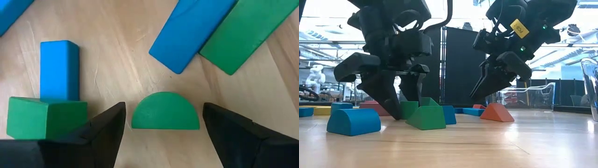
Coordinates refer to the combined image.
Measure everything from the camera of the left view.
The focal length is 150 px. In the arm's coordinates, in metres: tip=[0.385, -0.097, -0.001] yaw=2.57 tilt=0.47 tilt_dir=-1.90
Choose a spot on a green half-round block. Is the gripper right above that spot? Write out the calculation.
Green half-round block: pixel (165, 112)
Going straight down, the gripper lands at: (164, 112)
Gap right in the image ≈ 0.002 m
Gap up in the image ≈ 0.000 m
Image right, in the arm's axes = (cos(yaw), sin(yaw)) = (cos(2.57), sin(2.57)) = (-0.841, 0.541)
Image up, in the arm's axes = (-sin(yaw), cos(yaw)) = (-0.541, -0.841)
Move = gap right * image right + gap up * image up = 0.002 * (-0.841, 0.541) + 0.000 * (-0.541, -0.841) = (-0.002, 0.001) m
Target = tip + move = (0.385, -0.097) + (-0.002, 0.001) = (0.383, -0.096) m
Length of the move = sqrt((-0.002)^2 + 0.001^2) = 0.002 m
Lined up (within 0.02 m)? 0.002 < 0.02, so yes
